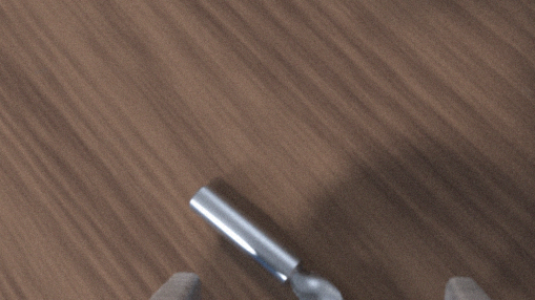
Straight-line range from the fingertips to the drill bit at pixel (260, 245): 1.8 centimetres.
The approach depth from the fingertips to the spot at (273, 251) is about 1.0 centimetres.
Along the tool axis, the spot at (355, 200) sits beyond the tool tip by 2.2 centimetres.
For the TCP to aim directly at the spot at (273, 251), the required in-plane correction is 1.0 centimetres left and 0.4 centimetres up.
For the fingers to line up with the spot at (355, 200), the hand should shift 0.7 centimetres right.
